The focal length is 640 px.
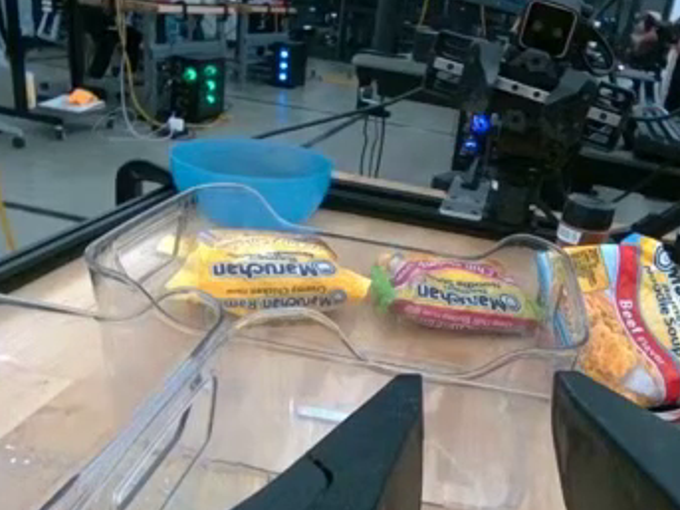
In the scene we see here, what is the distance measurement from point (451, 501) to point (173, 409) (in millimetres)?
172

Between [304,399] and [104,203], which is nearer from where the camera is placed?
[304,399]

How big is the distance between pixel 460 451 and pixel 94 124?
4.32m

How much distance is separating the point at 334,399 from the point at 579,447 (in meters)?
0.34

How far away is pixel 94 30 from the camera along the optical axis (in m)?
4.43

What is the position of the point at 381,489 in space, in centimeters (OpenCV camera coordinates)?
(0.4, 2.4, 6.6)

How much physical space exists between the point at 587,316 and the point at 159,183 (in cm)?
49.3

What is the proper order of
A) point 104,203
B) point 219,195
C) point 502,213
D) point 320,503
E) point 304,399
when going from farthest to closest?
point 104,203, point 502,213, point 219,195, point 304,399, point 320,503

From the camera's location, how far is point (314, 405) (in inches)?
16.06

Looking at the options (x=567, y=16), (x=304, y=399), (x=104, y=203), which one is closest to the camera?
(x=304, y=399)

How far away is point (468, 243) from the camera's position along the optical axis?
716 mm

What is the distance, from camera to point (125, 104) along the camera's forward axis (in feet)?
14.79

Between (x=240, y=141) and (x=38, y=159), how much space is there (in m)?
3.22

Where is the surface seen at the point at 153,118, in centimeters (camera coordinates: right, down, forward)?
(-122.2, -90.8, 451.0)

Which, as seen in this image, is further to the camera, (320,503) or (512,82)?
(512,82)

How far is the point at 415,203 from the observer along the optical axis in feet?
2.62

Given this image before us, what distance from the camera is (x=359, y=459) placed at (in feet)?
0.24

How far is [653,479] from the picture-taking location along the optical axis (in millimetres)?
63

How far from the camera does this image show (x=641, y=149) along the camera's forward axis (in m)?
0.96

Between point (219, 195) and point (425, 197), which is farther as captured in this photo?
point (425, 197)

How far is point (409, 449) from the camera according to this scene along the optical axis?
0.263 ft

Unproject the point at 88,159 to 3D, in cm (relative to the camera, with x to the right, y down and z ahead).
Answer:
(-135.2, -51.4, 371.4)

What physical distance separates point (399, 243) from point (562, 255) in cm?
25.6
